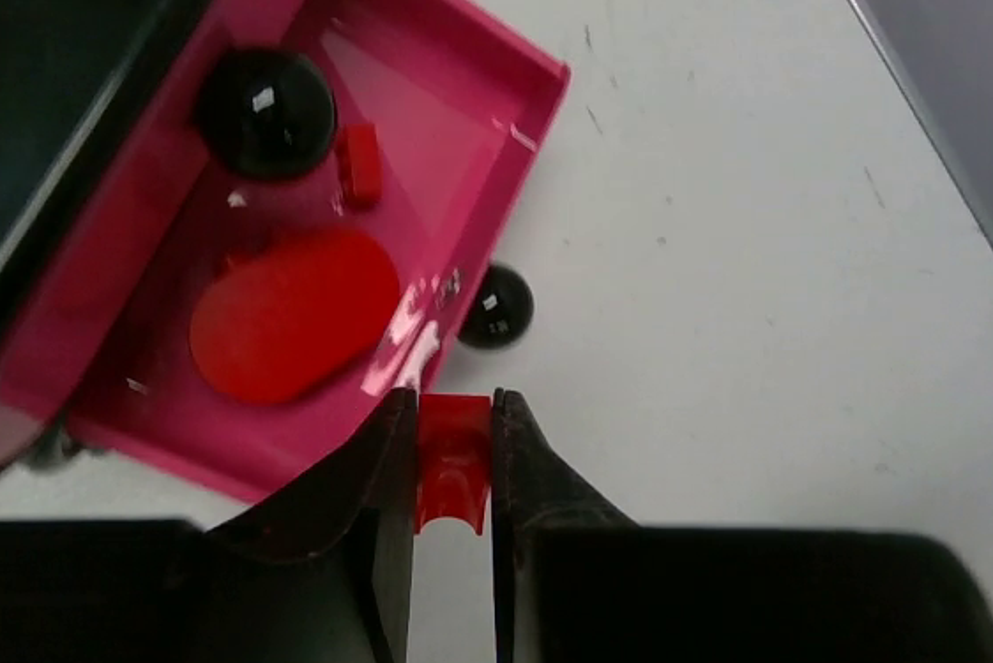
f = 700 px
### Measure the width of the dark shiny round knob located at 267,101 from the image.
Close to 29 mm.

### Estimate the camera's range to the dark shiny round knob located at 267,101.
It's 145 mm away.

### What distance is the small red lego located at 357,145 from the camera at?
The camera is 225 mm from the small red lego located at 357,145.

